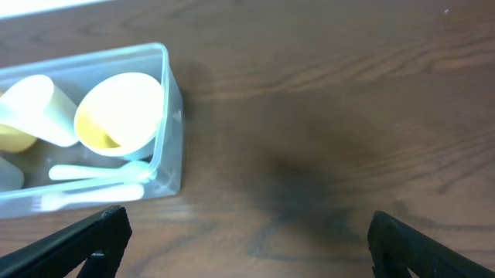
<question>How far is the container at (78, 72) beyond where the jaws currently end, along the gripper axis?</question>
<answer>Approx. 10.5 inches.</answer>
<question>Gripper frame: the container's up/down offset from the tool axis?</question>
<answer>Nudge it 0.5 inches up.</answer>
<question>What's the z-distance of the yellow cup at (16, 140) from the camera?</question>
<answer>It's roughly 14.1 inches from the lens.</answer>
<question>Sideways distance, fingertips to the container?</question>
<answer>Roughly 8.9 inches left.</answer>
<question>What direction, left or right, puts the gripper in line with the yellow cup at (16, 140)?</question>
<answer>Easy: left.</answer>
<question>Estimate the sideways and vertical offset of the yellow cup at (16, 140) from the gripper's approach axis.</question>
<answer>It's 13.0 inches left and 3.1 inches down.</answer>
